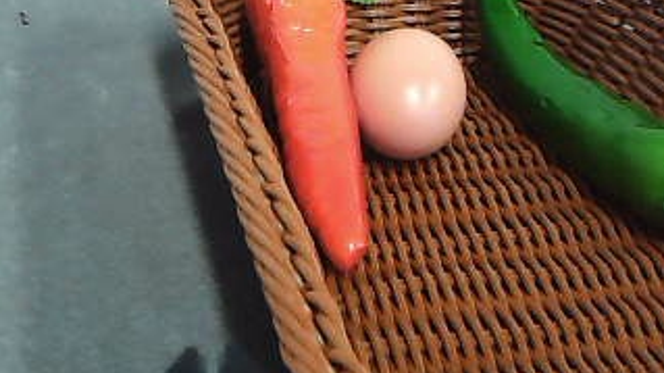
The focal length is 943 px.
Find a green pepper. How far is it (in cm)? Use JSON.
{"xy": [594, 114], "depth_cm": 33.9}
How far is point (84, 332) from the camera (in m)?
0.296
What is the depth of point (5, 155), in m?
0.374
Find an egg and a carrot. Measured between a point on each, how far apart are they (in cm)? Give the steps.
Egg: at (407, 91), depth ≈ 33.6 cm
Carrot: at (313, 91), depth ≈ 33.1 cm
Difference in the image plane ≈ 3.4 cm
Depth difference = 33.6 - 33.1 = 0.5 cm
Straight-line distance = sqrt(difference in the image plane^2 + depth difference^2) = sqrt(3.4^2 + 0.5^2) = 3.4 cm
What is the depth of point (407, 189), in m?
0.341
